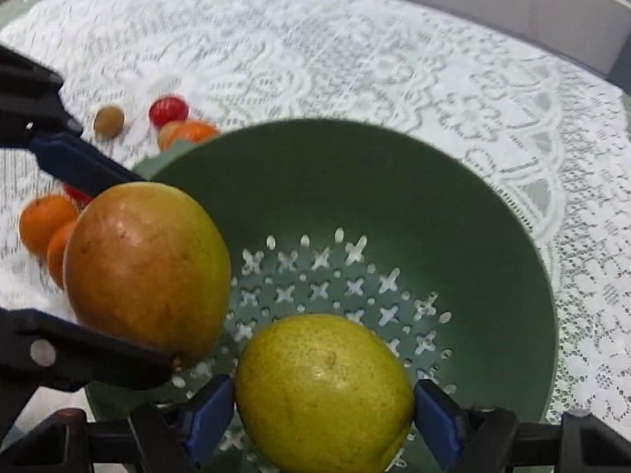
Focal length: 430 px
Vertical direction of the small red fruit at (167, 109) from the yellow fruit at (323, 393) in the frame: up
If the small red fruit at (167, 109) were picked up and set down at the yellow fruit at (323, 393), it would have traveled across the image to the right.
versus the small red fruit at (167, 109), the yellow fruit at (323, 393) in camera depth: closer
